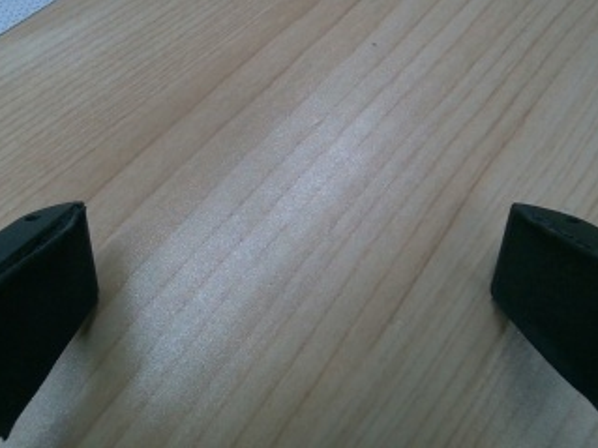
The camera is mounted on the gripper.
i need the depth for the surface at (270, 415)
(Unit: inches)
Roughly 3 in.
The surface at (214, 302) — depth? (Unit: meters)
Close to 0.09 m.
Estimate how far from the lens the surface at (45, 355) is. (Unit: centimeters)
Its depth is about 7 cm.
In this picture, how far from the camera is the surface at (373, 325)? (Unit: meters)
0.10 m from the camera.
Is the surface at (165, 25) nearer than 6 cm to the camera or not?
no
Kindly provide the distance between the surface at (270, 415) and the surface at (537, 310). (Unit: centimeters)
Roughly 6 cm.
